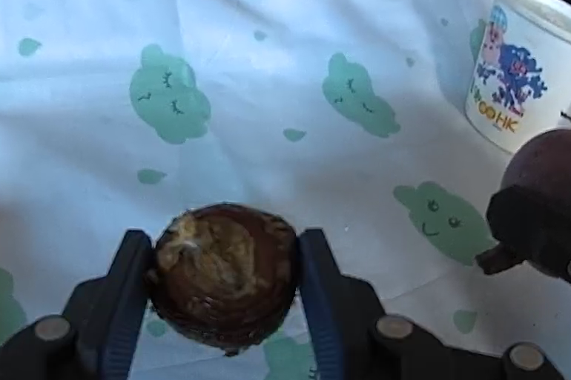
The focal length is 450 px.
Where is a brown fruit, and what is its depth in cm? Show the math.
Position in the image: (226, 275)
Edges: (156, 252), (293, 298)
Span in pixels = √((293 - 156)² + (298 - 252)²) = 145 px
Physical span ≈ 3.5 cm
Depth = focal length · physical span / span in pixels = 450 · 3.5 / 145 = 10.9 cm
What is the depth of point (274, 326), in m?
0.10
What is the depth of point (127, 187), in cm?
20.3
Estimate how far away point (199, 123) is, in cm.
24.7
